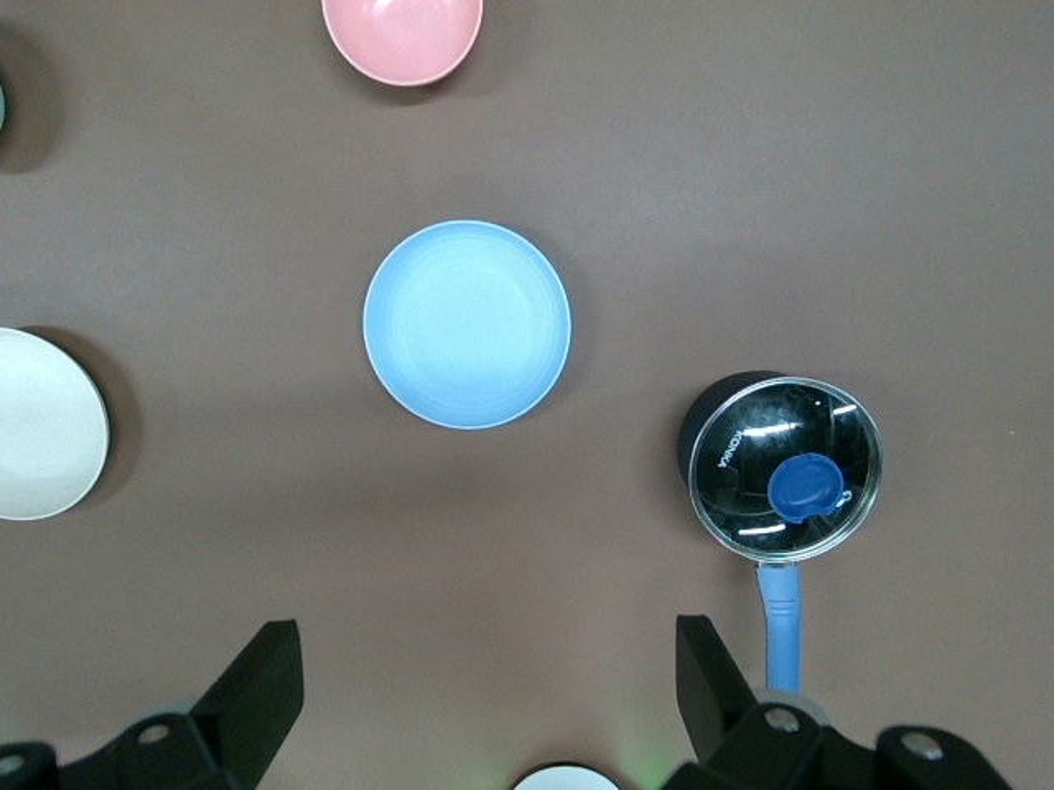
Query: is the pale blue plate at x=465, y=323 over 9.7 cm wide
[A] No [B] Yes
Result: B
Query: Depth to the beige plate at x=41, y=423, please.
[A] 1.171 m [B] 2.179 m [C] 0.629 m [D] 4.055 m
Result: C
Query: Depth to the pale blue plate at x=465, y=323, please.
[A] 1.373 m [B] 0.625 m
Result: B
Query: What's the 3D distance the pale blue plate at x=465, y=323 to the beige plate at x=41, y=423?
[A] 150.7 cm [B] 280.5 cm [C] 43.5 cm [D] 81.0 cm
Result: C
